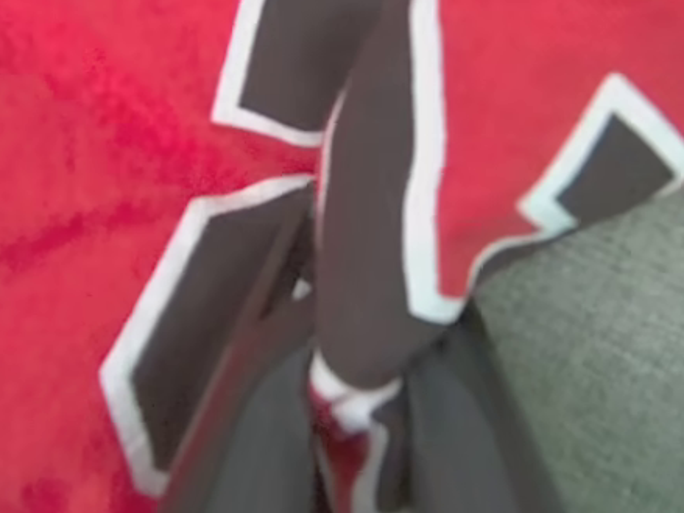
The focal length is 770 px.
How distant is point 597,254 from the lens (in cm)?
9.3

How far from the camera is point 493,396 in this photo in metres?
0.072

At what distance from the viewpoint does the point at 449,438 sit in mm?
69

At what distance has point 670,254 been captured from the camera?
0.297ft

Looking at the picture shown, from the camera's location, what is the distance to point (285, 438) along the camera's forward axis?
0.069 meters

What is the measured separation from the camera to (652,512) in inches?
3.79
